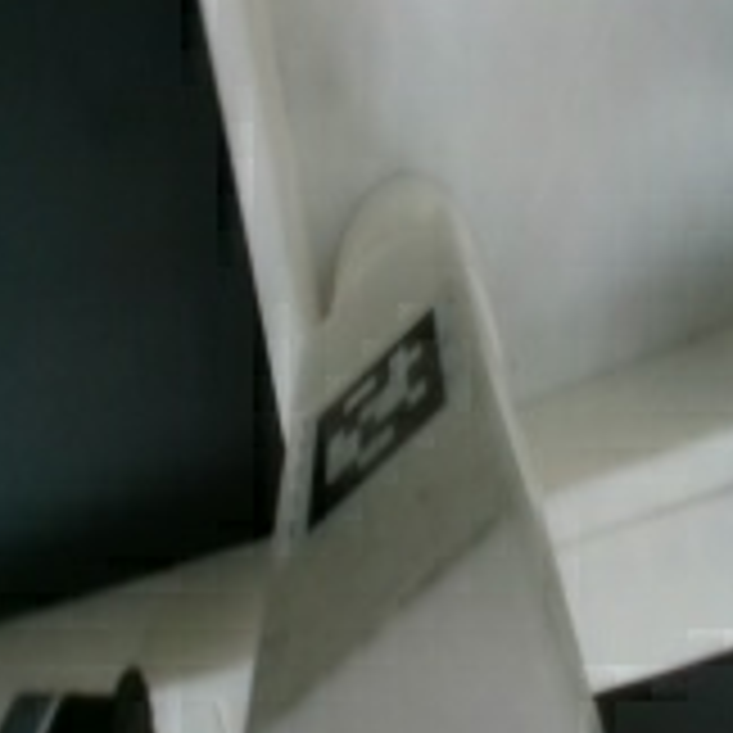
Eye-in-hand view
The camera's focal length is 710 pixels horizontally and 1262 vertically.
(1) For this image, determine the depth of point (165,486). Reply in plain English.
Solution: The range from the camera to point (165,486) is 0.171 m.
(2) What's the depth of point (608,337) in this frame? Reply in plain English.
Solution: Measured from the camera, point (608,337) is 0.157 m away.
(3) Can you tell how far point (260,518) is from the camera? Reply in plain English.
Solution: Point (260,518) appears at a camera distance of 0.172 m.
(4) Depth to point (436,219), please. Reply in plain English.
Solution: The depth of point (436,219) is 0.134 m.
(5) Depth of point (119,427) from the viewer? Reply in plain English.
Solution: Judging by eye, point (119,427) is 0.168 m from the camera.
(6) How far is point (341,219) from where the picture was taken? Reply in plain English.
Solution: The z-distance from the camera to point (341,219) is 0.154 m.
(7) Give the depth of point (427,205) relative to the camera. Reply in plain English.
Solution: The camera is separated from point (427,205) by 0.143 m.
